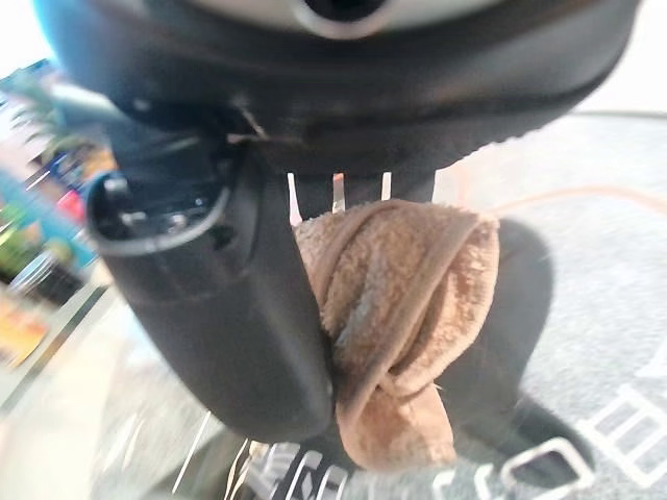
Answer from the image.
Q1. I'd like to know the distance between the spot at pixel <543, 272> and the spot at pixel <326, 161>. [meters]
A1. 0.124 m

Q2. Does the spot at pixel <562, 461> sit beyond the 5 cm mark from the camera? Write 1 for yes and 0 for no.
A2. 1

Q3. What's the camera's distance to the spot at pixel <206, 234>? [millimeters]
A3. 51 mm

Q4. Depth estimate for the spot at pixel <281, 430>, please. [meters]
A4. 0.074 m

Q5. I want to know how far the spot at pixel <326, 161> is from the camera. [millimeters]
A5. 65 mm

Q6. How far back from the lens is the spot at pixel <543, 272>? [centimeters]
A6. 14.0 cm

